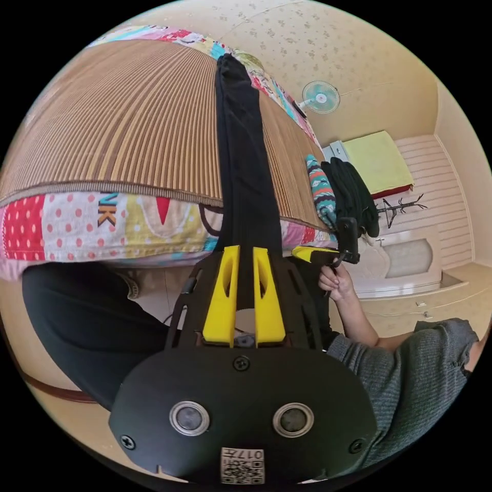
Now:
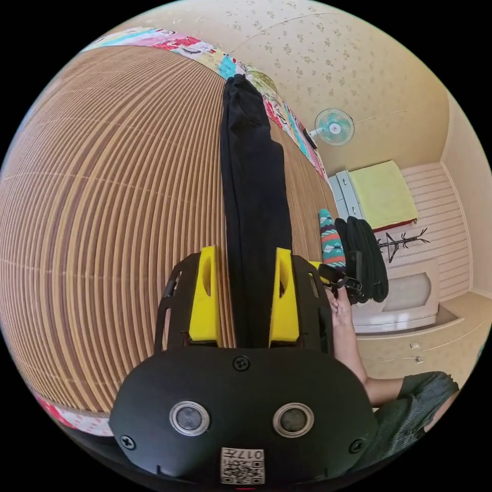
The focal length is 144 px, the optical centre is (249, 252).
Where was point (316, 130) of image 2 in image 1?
[304, 102]
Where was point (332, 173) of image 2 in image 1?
[326, 144]
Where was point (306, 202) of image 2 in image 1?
[291, 146]
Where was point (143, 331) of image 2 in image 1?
[170, 149]
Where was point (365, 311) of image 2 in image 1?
[368, 280]
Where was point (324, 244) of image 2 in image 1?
[312, 181]
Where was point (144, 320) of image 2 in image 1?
[172, 145]
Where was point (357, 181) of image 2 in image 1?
[351, 149]
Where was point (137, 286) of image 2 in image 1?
[172, 131]
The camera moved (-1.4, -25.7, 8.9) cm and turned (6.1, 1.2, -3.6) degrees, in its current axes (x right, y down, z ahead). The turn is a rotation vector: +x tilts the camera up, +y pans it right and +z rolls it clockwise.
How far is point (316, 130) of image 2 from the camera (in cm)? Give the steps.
Match in image 1: (304, 102)
Lens distortion: too large to triangulate
Depth ~ 116.0 cm
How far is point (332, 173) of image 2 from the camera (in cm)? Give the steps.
Match in image 1: (326, 144)
Lens distortion: too large to triangulate
Depth ~ 214.5 cm
